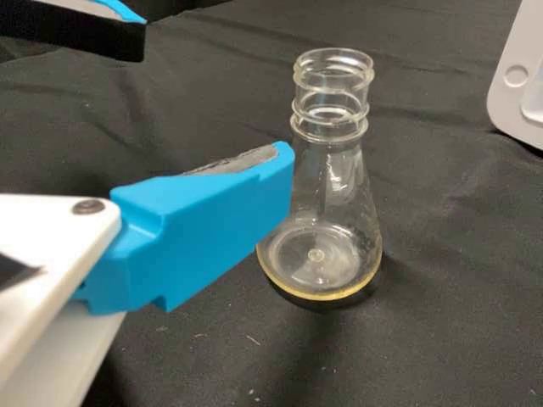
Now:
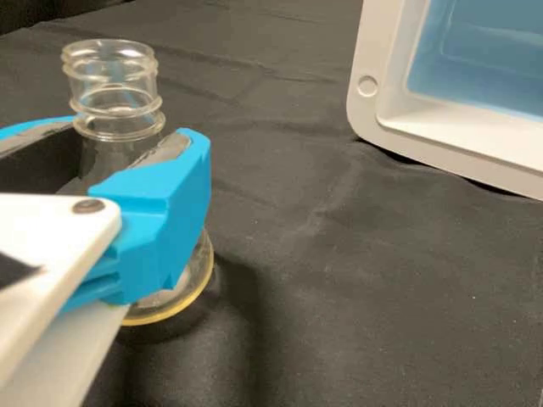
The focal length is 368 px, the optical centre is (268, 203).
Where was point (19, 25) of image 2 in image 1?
[167, 12]
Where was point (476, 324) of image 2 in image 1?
out of view
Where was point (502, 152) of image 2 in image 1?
out of view
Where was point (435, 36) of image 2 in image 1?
out of view
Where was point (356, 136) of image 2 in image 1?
[494, 128]
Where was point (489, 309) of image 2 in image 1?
out of view
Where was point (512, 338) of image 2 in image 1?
out of view
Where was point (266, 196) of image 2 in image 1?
[397, 177]
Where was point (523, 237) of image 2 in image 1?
out of view
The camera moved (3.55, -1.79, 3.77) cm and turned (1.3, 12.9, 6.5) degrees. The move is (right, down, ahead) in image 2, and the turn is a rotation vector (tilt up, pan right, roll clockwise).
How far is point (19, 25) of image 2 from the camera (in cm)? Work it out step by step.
In image 1: (167, 12)
Lens distortion: small
Without the rotation = (167, 12) rotated by (-1.3, -12.9, -6.5) degrees = (49, 23)
Disparity in x = 49 - 19 = 30 px
Pixels from centre = 49 - 268 = -219 px
Depth = (focal length * move right - pixels from centre * move ahead) / disparity = (368 * 3.55 - (-219) * 3.77) / 30 = (1306.4 - (-825.63)) / 30 = 2132.03 / 30 = 71.1 cm
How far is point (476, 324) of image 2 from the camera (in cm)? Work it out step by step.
In image 1: out of view, so can't triangulate
Depth by eye: about 21.4 cm
